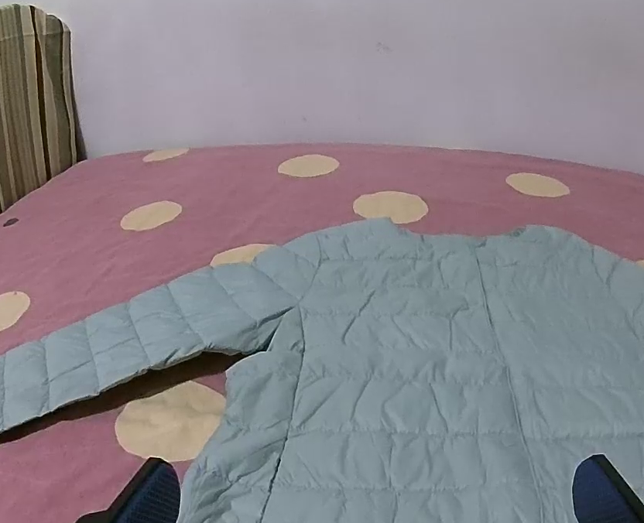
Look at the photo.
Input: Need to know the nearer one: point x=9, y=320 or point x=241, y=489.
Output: point x=241, y=489
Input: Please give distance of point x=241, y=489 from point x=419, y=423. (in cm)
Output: around 13.2 cm
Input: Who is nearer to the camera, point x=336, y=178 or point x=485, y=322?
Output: point x=485, y=322
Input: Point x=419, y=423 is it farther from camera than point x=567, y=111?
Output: no
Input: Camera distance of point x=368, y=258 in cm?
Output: around 51.9 cm
